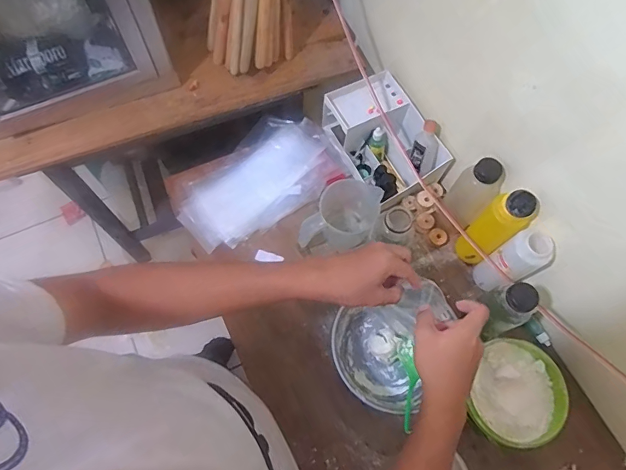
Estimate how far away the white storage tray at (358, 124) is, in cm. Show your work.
Endpoints: (346, 85), (421, 190)
Actual size ≈ 25.3 cm
Size in pixels = √((421 - 346)² + (190 - 85)²) = 129 px
Focal length ≈ 430 px
Depth = focal length × actual size / size in pixels = 430 × 25.3 / 129 = 84.3 cm
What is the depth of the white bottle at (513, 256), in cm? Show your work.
Endpoints: (475, 283), (552, 238)
Actual size ≈ 14.6 cm
Size in pixels = √((552 - 475)² + (283 - 238)²) = 89 px
Depth = focal length × actual size / size in pixels = 430 × 14.6 / 89 = 70.5 cm
